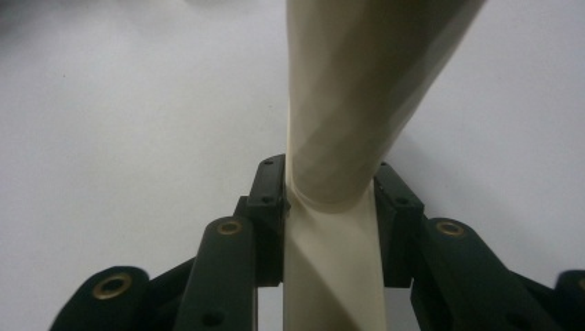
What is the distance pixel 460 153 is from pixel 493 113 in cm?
3.9

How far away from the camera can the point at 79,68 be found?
9.64 inches

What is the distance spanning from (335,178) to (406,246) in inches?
1.10

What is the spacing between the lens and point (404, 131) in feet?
0.638

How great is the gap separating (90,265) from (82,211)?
0.037 meters

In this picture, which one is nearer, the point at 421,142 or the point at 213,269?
the point at 213,269

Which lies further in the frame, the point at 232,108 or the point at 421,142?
the point at 232,108

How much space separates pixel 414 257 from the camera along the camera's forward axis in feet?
0.252

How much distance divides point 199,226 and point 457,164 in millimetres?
162

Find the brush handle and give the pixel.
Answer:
(345, 104)

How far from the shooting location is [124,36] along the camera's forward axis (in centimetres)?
25.5

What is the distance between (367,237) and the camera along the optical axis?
0.268 ft

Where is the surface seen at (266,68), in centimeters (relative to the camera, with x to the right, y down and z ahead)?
(-1.8, -7.4, 22.6)

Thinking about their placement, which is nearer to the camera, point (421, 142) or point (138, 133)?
point (421, 142)

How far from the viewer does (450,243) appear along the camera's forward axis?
0.067 meters

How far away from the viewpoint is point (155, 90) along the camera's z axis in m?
0.227

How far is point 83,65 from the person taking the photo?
0.245 meters

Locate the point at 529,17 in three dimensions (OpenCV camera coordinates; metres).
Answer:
(0.180, -0.113, 0.225)
